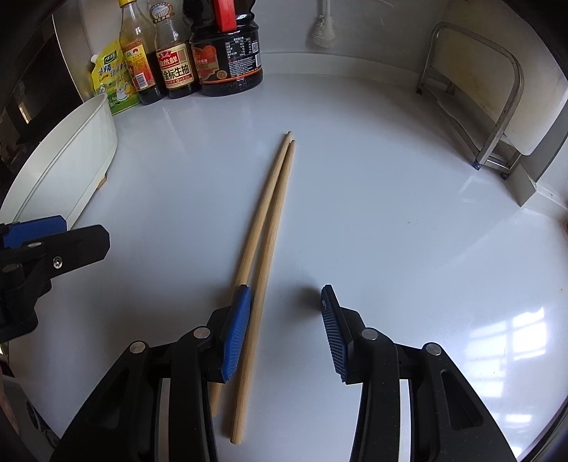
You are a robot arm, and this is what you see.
What depth does the camera see pixel (308, 54) at? Reply in plain English. Answer: The estimated depth of pixel (308, 54) from the camera is 26.8 cm.
Work out how far pixel (307, 179) is from pixel (165, 101). Reply in plain English. Answer: The segment joining pixel (307, 179) and pixel (165, 101) has a length of 32.3 cm.
Depth estimate for pixel (410, 174), please. Reply in plain English. Answer: The camera sees pixel (410, 174) at a depth of 17.5 cm.
How far is pixel (307, 179) from where the picture was taken? Reply in plain English. Answer: Pixel (307, 179) appears at a camera distance of 17.1 cm.
What's the distance to pixel (356, 306) from the camera position? Reply in plain English. Answer: Pixel (356, 306) lies at roughly 12.3 cm from the camera.
Estimate the depth separation of pixel (165, 101) relative to pixel (201, 276). Reply in plain English. Answer: Measured from the camera, pixel (165, 101) sits behind pixel (201, 276) by 14.8 cm.
From where this photo was taken, how far away is pixel (375, 238)? Reply in plain English. Answer: The camera depth at pixel (375, 238) is 14.5 cm.
